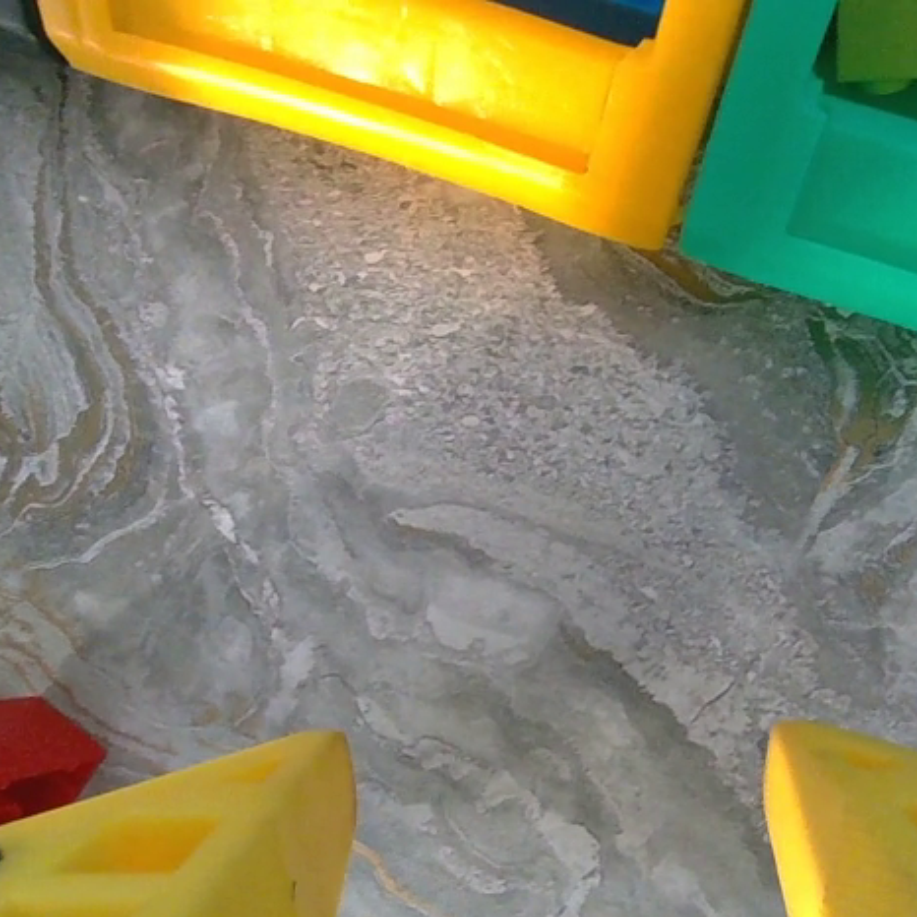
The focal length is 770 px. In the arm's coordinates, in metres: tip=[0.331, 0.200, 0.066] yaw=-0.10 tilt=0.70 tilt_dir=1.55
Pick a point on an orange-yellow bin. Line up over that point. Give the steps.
Orange-yellow bin: pixel (555, 119)
Where the gripper would land: (578, 734)
Offset right in the image ≈ 0.001 m
Offset up in the image ≈ 0.096 m
Image right, in the arm's axes = (cos(yaw), sin(yaw)) = (cos(-0.10), sin(-0.10)) = (0.995, -0.100)
Image up, in the arm's axes = (-sin(yaw), cos(yaw)) = (0.100, 0.995)
Move = offset right × image right + offset up × image up = 0.001 × (0.995, -0.100) + 0.096 × (0.100, 0.995) = (0.011, 0.095) m
Goal = tip + move = (0.331, 0.200) + (0.011, 0.095) = (0.342, 0.295) m
Distance to move = √(0.011² + 0.095²) = 0.096 m
Lined up already (within 0.02 m)? 0.096 ≥ 0.02, so no
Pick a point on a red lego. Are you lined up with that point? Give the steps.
Red lego: pixel (0, 762)
Where the gripper would land: (578, 734)
Offset right in the image ≈ -0.092 m
Offset up in the image ≈ -0.002 m
Image right, in the arm's axes = (cos(yaw), sin(yaw)) = (cos(-0.10), sin(-0.10)) = (0.995, -0.100)
Image up, in the arm's axes = (-sin(yaw), cos(yaw)) = (0.100, 0.995)
Move = offset right × image right + offset up × image up = -0.092 × (0.995, -0.100) + (-0.002) × (0.100, 0.995) = (-0.092, 0.007) m
Goal = tip + move = (0.331, 0.200) + (-0.092, 0.007) = (0.239, 0.207) m
Distance to move = √((-0.092)² + 0.007²) = 0.092 m
Lined up (within 0.02 m)? 0.092 ≥ 0.02, so no
